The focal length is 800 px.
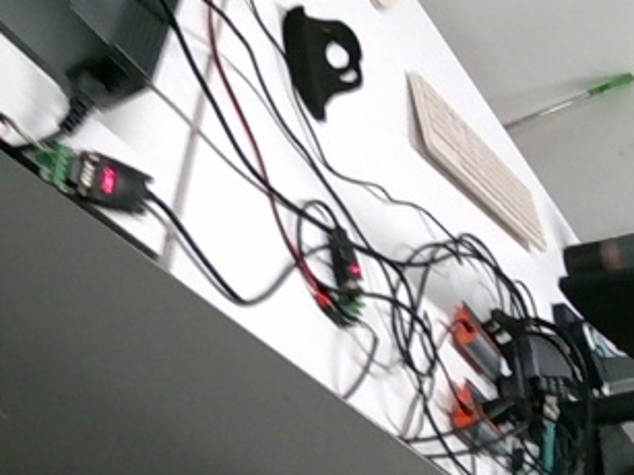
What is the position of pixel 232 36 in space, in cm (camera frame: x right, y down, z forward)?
(-8.0, -18.9, 75.6)

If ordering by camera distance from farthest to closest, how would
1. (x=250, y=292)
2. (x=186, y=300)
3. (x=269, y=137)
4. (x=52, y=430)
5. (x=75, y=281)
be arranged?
(x=269, y=137)
(x=250, y=292)
(x=186, y=300)
(x=75, y=281)
(x=52, y=430)

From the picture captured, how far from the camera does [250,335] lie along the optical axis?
0.650 metres

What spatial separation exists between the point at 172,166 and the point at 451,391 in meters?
0.485

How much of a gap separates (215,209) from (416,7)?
0.684 metres

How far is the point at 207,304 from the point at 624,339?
662 mm

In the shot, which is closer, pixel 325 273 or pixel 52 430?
pixel 52 430

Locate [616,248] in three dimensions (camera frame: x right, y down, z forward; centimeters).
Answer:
(56.8, 2.3, 155.3)

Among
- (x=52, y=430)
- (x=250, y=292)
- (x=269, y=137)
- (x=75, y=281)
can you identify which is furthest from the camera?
(x=269, y=137)

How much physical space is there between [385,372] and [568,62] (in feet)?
6.863

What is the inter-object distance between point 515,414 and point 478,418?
0.092 meters

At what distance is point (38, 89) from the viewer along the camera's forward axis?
0.529 m

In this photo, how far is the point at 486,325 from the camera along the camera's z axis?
3.464 ft

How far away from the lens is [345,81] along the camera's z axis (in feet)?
3.085

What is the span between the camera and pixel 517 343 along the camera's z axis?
3.478 ft

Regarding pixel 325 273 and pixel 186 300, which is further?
pixel 325 273

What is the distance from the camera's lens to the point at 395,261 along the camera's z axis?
92.4cm

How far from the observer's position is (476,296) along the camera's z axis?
1.107 meters

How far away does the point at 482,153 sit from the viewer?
1253mm

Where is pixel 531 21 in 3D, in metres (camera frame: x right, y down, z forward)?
(0.663, -0.668, 2.540)

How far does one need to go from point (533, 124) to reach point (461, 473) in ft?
6.888

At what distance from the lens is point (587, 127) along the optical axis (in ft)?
8.846

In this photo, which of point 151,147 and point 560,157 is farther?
point 560,157
